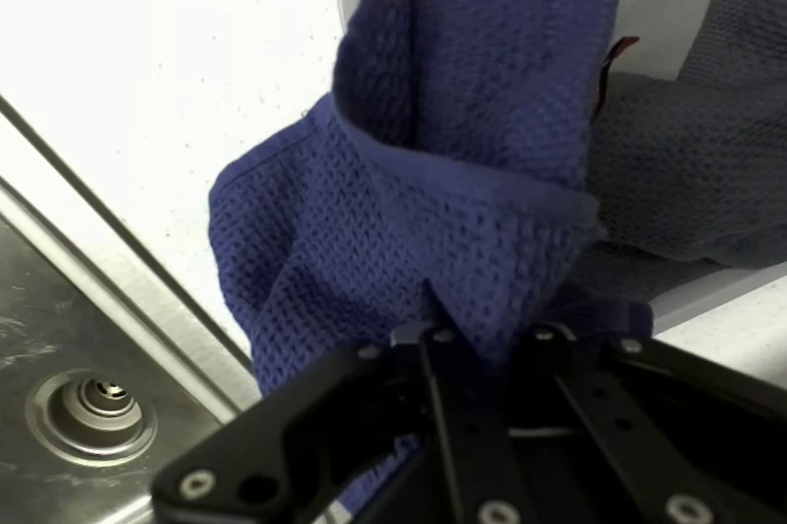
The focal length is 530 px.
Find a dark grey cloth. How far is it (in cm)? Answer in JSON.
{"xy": [709, 175], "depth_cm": 25.2}
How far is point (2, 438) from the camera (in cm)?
51.7
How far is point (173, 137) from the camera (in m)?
0.284
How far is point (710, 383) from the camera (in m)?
0.105
